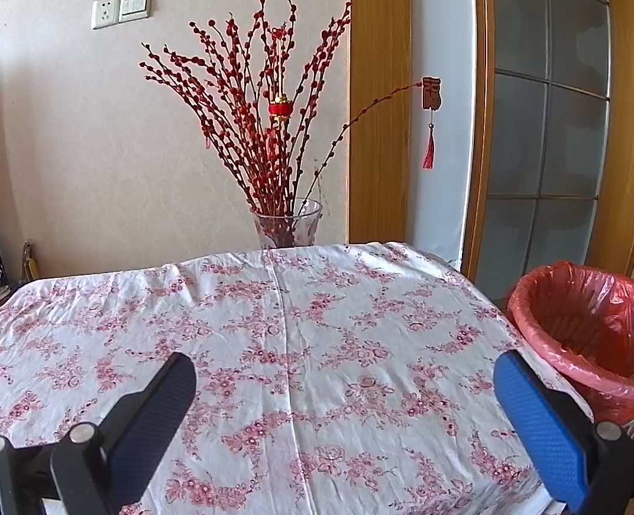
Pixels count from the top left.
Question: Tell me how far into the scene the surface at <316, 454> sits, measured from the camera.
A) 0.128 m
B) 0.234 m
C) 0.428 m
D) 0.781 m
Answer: B

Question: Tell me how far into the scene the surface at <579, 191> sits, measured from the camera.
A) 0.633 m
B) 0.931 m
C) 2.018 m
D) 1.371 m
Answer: D

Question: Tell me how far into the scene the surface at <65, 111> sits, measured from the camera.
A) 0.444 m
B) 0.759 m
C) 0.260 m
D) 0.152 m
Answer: B

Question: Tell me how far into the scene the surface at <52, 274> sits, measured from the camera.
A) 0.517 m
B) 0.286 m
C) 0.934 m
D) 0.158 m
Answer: C

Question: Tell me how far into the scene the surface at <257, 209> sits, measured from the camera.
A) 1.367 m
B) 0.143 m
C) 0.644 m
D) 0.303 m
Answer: C

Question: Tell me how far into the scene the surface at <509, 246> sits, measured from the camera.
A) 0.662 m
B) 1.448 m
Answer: B

